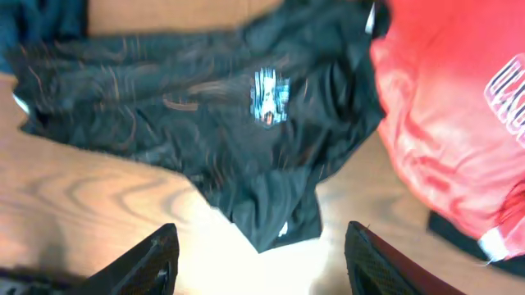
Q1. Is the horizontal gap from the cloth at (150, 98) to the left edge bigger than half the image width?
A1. no

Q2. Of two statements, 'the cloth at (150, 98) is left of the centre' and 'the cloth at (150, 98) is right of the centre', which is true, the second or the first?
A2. the first

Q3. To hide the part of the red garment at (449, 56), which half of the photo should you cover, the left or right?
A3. right

